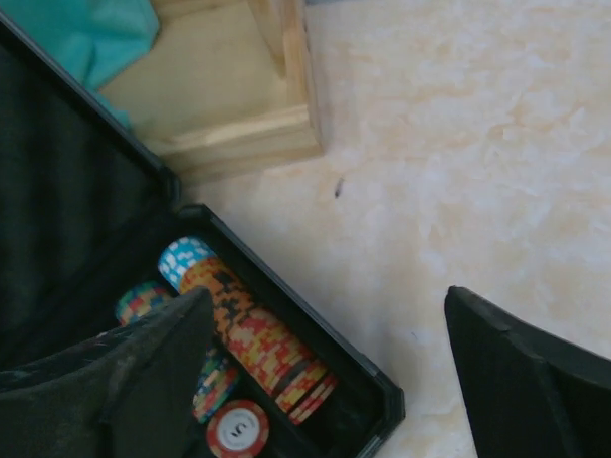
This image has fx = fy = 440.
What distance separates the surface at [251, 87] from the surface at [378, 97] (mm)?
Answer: approx. 126mm
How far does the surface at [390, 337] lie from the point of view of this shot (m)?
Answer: approx. 0.306m
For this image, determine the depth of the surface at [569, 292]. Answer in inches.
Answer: approx. 11.2in
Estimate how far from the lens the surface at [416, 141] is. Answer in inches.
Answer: approx. 14.3in
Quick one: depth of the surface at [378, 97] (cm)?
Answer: approx. 39.2cm
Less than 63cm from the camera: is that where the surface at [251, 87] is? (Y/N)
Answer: Y
